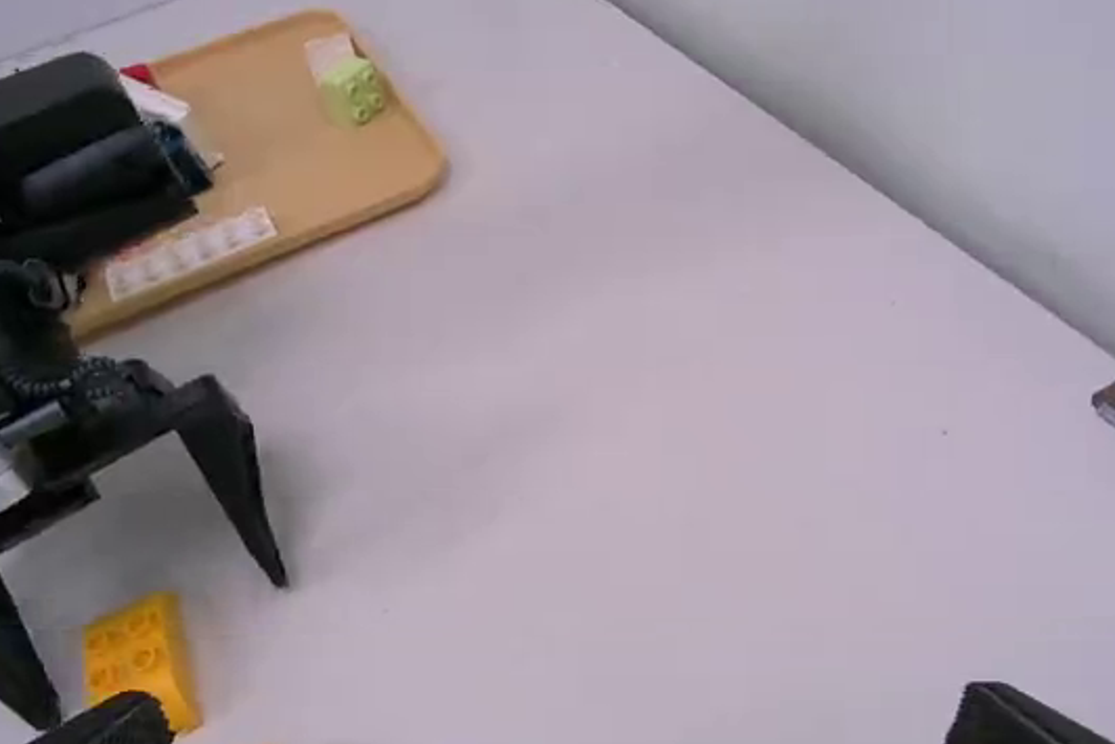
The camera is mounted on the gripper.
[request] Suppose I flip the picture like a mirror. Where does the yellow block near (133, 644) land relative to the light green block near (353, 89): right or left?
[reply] right
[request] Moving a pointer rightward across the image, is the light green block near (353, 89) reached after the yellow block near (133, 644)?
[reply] yes
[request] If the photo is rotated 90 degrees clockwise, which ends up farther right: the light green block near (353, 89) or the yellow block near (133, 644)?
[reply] the light green block
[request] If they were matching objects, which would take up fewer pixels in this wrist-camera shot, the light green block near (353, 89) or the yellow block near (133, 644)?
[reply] the light green block
